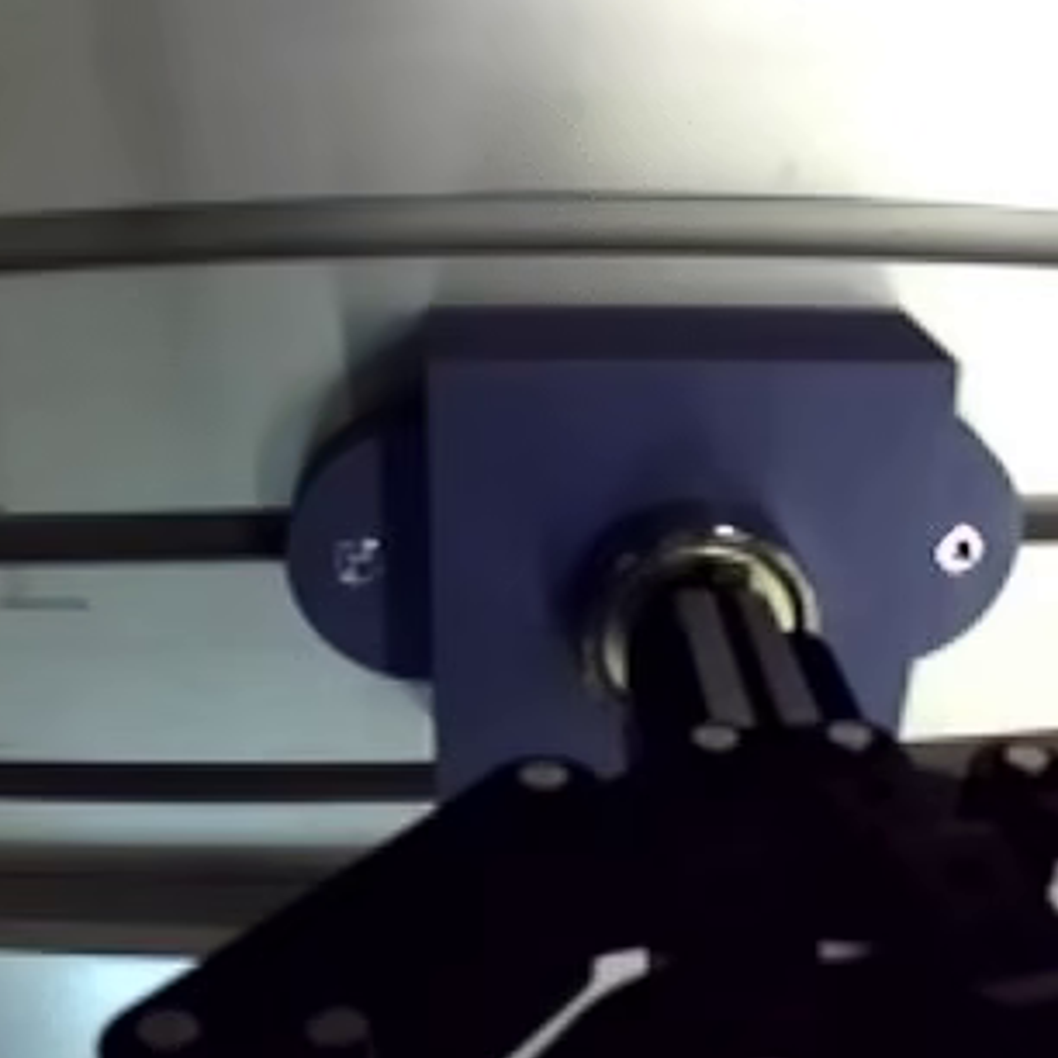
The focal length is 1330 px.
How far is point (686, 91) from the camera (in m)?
0.18
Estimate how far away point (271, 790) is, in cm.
23.7
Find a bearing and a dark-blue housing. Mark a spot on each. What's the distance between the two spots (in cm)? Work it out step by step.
Bearing: at (703, 544), depth ≈ 18.0 cm
Dark-blue housing: at (554, 430), depth ≈ 17.9 cm
Offset in the image plane ≈ 2.6 cm
Depth offset = 18.0 − 17.9 = 0.1 cm
Distance = √(offset in the image plane² + depth offset²) = √(2.6² + 0.1²) = 2.6 cm
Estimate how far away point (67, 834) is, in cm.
23.8
